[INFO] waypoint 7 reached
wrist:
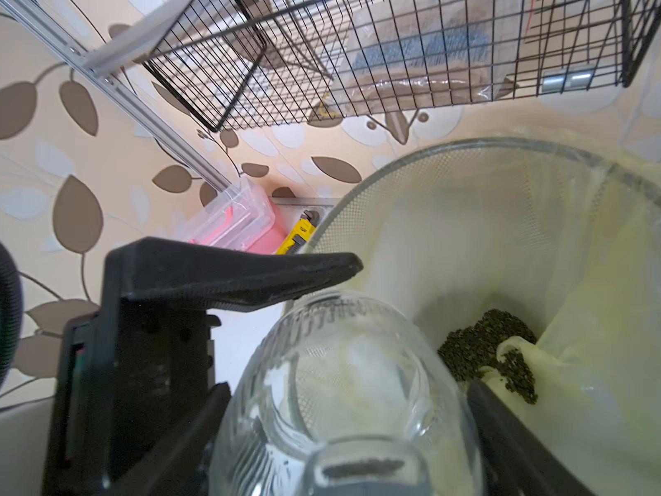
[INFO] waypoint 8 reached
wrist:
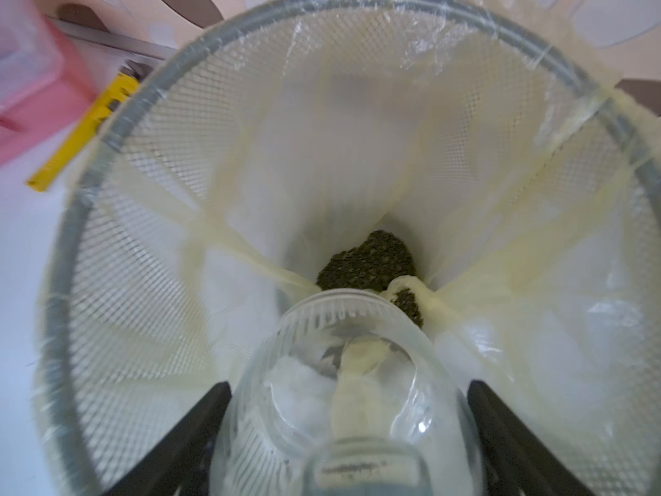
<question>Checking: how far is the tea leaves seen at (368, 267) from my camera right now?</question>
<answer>370 mm.</answer>
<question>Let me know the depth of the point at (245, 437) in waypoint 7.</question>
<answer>It's roughly 75 mm from the lens.</answer>
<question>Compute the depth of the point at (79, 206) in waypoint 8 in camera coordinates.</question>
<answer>That's 125 mm.</answer>
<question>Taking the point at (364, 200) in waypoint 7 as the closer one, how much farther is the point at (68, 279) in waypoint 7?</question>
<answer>The point at (68, 279) in waypoint 7 is 375 mm farther back.</answer>
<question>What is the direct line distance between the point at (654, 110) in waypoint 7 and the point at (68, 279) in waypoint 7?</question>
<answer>About 1024 mm, straight-line.</answer>
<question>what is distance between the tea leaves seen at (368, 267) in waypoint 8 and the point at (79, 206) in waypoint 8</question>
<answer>Around 295 mm, point to point.</answer>
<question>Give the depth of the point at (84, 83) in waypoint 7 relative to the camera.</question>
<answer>That's 620 mm.</answer>
